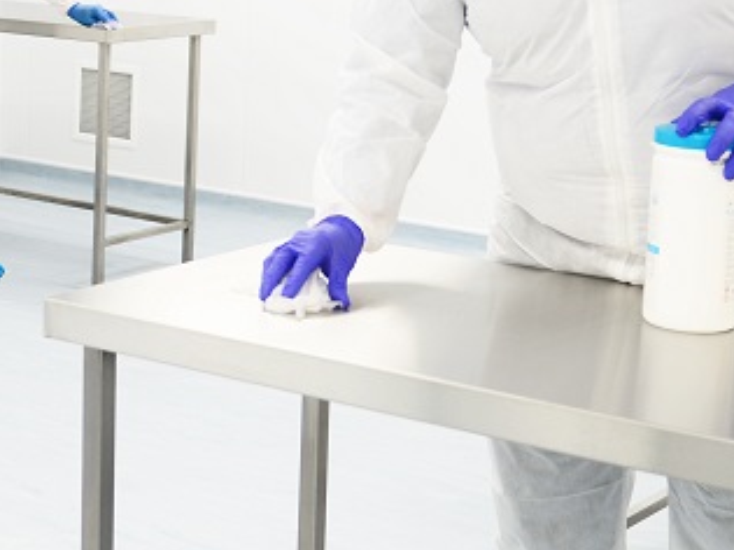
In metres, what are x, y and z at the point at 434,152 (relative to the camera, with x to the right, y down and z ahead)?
(0.23, -0.41, 5.66)

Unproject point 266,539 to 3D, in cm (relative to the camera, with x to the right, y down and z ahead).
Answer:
(-19, 49, 315)

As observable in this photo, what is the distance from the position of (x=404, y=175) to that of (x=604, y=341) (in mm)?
393

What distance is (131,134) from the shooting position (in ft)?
20.7

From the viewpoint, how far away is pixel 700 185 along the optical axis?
1.64m

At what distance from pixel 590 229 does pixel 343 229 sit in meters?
0.32

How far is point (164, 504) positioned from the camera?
3.28 m

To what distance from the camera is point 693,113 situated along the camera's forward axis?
1.68 meters

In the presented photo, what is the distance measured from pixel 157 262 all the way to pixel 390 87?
11.3 feet

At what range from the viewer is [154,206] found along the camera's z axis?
6092 mm

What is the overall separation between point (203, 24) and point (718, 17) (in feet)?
11.0

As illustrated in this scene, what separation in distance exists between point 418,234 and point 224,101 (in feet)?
3.07

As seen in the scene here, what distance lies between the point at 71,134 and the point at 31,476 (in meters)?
3.23

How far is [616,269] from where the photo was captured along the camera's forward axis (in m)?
1.97

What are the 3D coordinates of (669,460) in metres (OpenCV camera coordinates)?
(0.25, 0.15, 1.41)

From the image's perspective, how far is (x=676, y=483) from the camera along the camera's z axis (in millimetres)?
1900

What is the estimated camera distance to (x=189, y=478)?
11.2 ft

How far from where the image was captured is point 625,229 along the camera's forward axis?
195 cm
